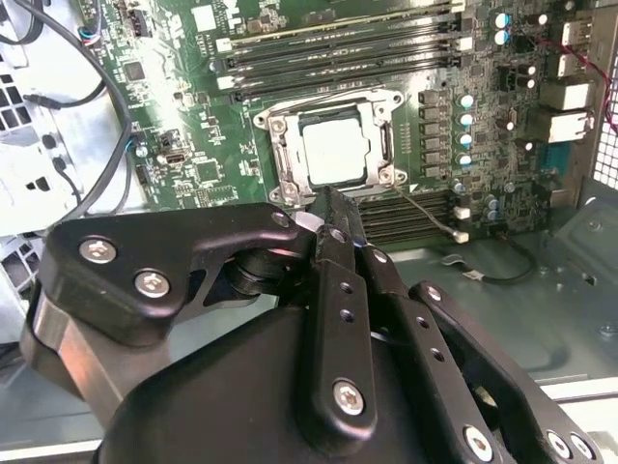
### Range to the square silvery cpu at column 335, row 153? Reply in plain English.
The square silvery cpu at column 335, row 153 sits 26.9cm from the camera.

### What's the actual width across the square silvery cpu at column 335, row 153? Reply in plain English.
The width of the square silvery cpu at column 335, row 153 is 4.3cm.

